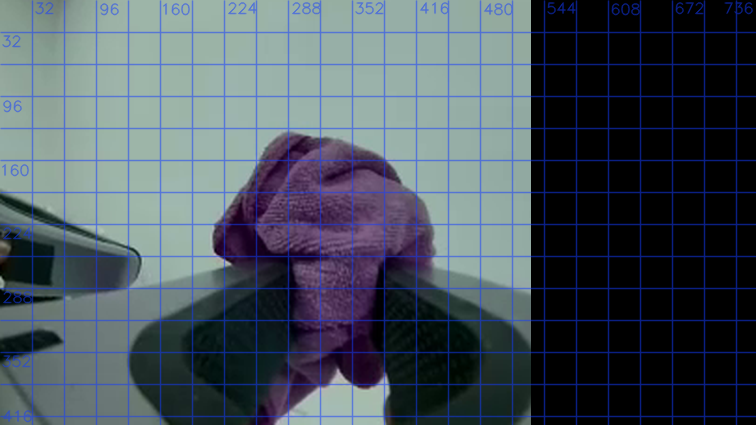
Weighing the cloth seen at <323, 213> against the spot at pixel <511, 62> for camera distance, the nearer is the cloth seen at <323, 213>.
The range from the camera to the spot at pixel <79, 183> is 199.5 centimetres.
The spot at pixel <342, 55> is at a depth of 68.9 centimetres.
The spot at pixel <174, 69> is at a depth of 113.4 centimetres.
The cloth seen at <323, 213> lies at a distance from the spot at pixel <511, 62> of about 71.6 centimetres.
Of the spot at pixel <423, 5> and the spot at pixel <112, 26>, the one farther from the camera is the spot at pixel <112, 26>.
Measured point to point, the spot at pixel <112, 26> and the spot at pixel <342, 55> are 151.2 centimetres apart.
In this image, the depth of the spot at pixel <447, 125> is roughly 57.6 centimetres.
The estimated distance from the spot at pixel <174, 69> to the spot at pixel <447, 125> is 111.1 centimetres.
